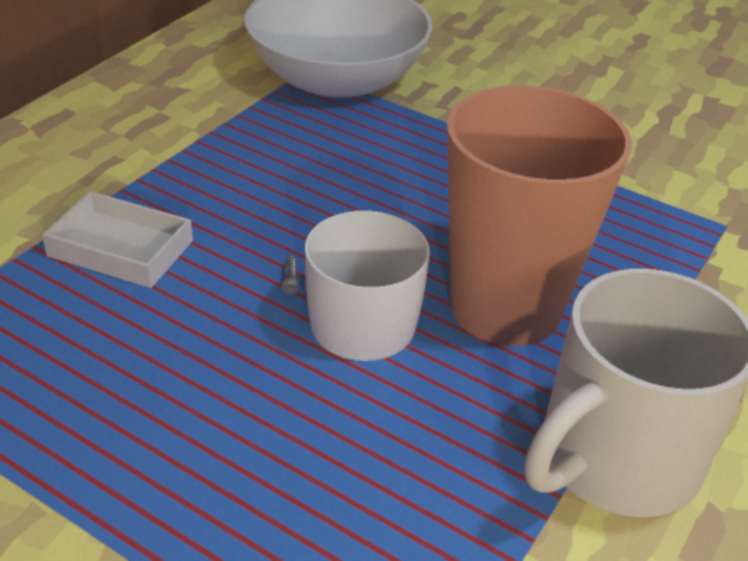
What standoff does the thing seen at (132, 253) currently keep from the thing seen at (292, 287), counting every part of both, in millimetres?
60
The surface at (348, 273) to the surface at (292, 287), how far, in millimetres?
32
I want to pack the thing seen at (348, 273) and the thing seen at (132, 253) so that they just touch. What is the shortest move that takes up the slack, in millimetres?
88
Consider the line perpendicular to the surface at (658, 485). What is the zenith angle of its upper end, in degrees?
90
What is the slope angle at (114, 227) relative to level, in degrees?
1
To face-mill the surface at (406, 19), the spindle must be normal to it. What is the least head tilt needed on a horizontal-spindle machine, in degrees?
23
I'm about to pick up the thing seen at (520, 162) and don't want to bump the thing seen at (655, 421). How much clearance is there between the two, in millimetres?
30
